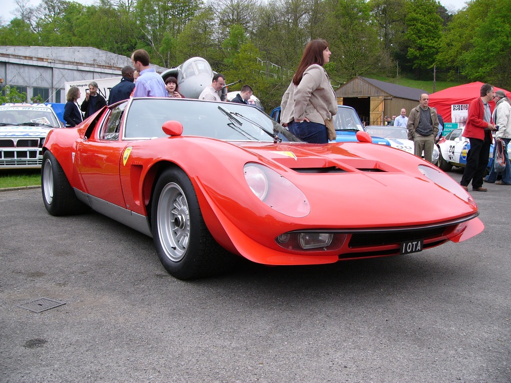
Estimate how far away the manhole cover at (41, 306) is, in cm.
235.9
